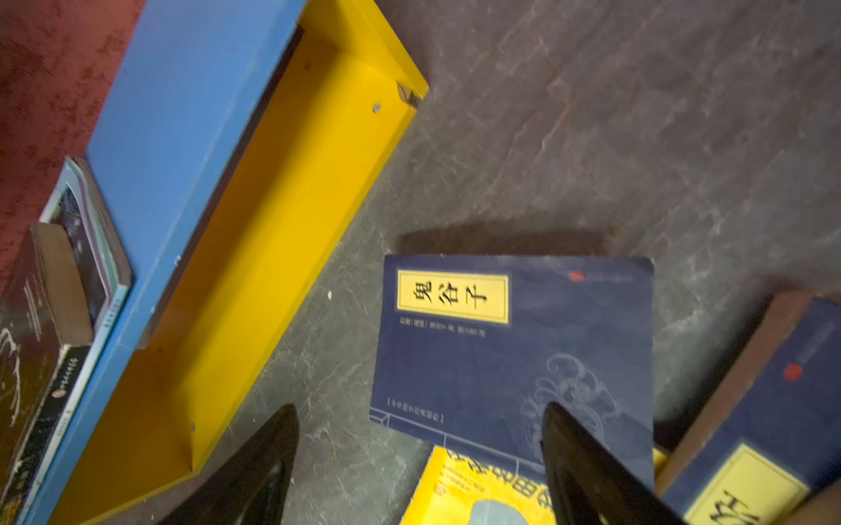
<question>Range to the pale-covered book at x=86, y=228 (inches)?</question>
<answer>9.5 inches.</answer>
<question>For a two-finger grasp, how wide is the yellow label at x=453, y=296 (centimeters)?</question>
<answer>3.1 centimeters.</answer>
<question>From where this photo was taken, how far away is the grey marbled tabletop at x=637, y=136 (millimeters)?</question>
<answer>205 millimeters.</answer>
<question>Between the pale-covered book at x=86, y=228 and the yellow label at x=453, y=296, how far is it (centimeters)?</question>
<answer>30.1 centimeters.</answer>
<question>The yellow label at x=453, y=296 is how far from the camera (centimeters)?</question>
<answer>22.4 centimeters.</answer>
